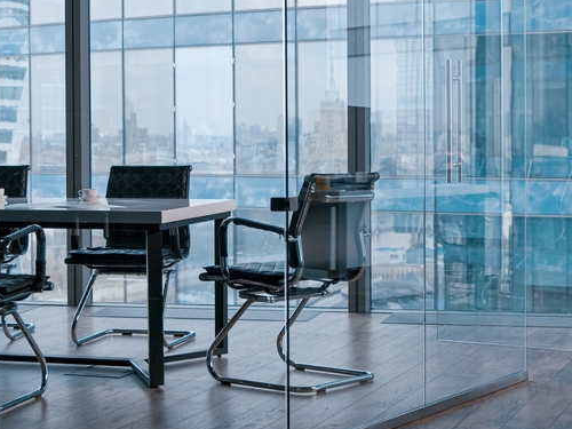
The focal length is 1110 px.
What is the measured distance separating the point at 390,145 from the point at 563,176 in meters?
2.13

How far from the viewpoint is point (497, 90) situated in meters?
4.99

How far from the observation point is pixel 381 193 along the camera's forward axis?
413cm

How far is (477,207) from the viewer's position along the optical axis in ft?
15.9

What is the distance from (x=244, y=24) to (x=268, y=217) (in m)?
0.73

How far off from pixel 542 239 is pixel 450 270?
1275 millimetres

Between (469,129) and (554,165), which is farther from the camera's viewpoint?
(554,165)

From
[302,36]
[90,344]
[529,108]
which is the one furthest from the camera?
[529,108]

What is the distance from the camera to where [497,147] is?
16.3 ft

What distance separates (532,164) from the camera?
564 centimetres

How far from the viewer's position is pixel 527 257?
543cm

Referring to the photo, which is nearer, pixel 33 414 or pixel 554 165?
pixel 33 414

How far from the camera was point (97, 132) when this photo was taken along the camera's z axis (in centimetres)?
471

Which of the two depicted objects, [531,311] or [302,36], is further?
[531,311]

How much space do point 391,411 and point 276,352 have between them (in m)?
0.61

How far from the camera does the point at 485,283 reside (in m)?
4.93

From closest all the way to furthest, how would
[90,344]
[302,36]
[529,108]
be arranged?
[302,36]
[90,344]
[529,108]

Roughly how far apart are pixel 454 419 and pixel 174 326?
3.82ft

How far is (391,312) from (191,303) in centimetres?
80

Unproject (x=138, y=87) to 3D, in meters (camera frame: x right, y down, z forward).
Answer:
(-0.62, -0.53, 4.65)

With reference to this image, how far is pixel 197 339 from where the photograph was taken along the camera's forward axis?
169 inches

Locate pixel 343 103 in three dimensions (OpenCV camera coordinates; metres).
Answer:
(0.20, -0.39, 3.92)

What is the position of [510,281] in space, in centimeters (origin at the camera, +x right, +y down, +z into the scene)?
(104, 31, 519)
